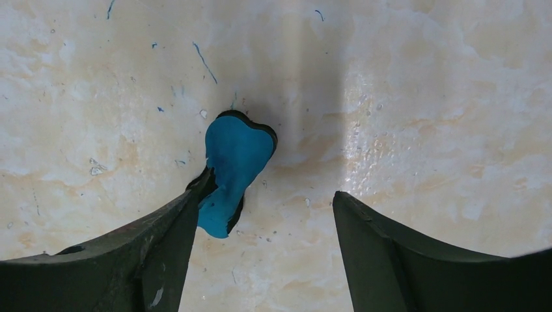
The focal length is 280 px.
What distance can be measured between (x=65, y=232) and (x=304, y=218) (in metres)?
0.171

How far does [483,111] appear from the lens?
0.157 meters

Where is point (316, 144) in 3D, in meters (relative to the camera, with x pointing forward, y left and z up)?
(0.168, -0.024, 0.008)

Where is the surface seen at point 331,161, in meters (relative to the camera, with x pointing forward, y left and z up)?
(0.172, -0.033, -0.002)

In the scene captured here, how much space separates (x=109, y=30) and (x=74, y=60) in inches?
1.11

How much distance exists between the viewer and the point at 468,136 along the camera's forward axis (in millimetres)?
162

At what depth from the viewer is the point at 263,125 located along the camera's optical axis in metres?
0.164

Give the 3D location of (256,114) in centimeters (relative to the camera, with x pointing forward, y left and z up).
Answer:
(16.4, 1.1, 2.5)

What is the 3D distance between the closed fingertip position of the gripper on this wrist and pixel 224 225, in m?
0.036

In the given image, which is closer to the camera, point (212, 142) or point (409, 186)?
point (212, 142)

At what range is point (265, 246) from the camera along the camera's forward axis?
0.195 meters

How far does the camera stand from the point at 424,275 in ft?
0.209

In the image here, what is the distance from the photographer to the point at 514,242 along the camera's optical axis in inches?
7.29

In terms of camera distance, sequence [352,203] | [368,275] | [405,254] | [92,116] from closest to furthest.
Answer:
[405,254], [368,275], [352,203], [92,116]

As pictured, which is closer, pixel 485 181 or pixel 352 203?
pixel 352 203

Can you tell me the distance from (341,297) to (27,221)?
0.233 m

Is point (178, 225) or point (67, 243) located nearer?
point (178, 225)

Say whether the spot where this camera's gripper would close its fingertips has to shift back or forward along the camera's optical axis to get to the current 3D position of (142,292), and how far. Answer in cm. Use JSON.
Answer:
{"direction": "back", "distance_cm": 6.8}

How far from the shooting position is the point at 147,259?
0.279 ft

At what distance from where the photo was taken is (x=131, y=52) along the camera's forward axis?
0.509ft

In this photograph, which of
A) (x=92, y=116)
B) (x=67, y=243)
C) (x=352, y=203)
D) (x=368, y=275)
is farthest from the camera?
(x=67, y=243)

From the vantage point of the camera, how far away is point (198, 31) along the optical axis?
15.0 centimetres

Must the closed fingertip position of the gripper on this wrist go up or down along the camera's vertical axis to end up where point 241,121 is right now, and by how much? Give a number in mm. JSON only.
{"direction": "up", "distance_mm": 39}

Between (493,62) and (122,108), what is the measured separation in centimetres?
20.9

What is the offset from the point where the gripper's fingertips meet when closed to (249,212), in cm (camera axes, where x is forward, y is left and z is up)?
(3.8, 1.4, -1.6)

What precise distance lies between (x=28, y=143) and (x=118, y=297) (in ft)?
0.546

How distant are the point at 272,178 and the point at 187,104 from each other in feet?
0.221
